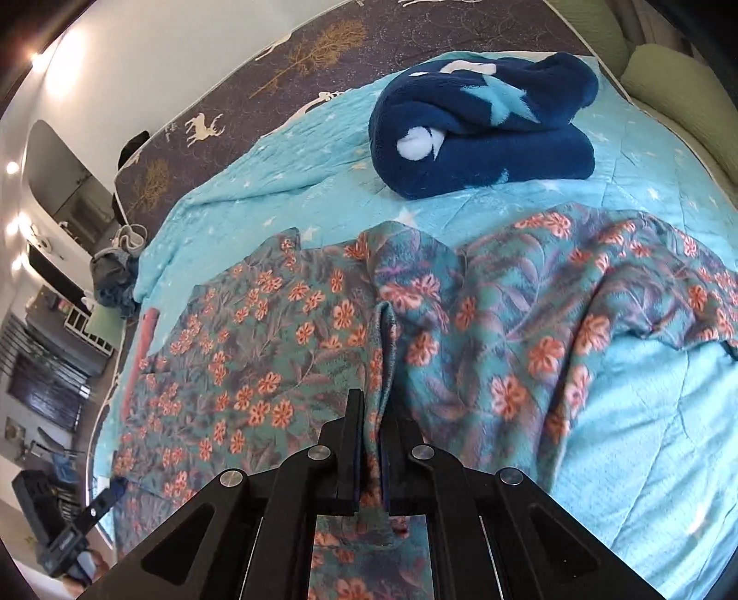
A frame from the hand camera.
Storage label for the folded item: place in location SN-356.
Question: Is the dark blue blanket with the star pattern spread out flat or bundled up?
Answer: The blanket is bundled up in a folded roll.

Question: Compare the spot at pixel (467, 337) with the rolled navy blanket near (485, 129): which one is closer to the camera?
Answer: the spot at pixel (467, 337)

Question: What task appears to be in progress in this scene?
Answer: The gripper appears to be folding or arranging a garment on a bed.

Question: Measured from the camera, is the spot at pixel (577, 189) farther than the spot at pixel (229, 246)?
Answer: no

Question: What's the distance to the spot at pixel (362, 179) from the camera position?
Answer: around 286 mm

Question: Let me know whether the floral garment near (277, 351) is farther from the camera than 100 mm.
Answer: yes

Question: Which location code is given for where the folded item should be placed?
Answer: SN-356

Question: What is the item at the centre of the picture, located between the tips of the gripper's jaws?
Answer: A piece of floral fabric

